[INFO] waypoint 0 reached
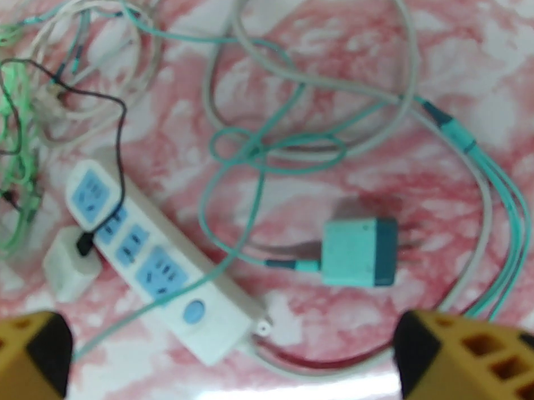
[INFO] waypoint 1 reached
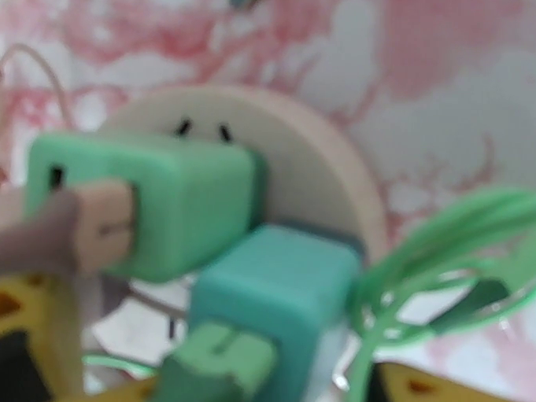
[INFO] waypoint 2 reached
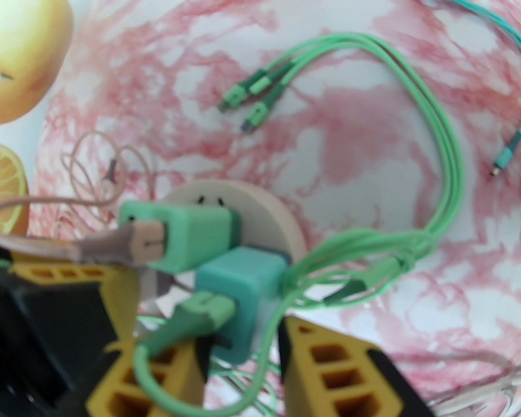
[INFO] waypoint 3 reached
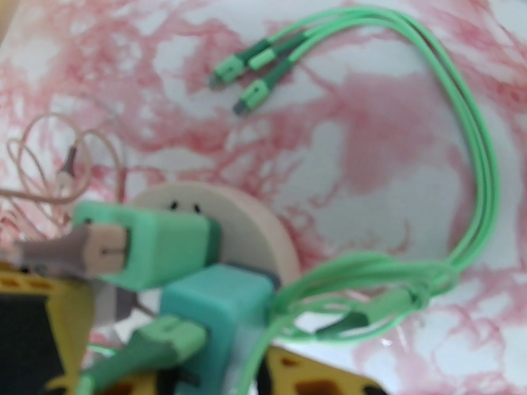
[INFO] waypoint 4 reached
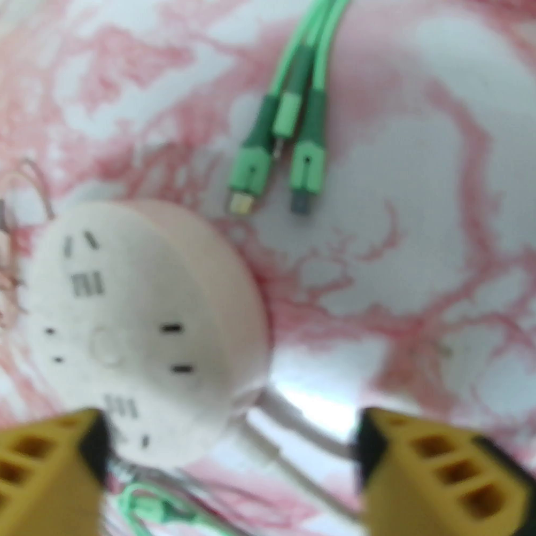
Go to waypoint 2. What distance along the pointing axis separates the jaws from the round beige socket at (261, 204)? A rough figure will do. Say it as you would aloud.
six centimetres

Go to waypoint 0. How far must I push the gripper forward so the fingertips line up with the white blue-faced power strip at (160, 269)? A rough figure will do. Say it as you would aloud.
thirteen centimetres

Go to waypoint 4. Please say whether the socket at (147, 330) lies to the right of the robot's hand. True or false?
false

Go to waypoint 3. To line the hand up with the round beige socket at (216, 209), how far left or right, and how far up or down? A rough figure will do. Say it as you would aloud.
left by zero centimetres, up by two centimetres

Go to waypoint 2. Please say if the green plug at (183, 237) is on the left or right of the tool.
left

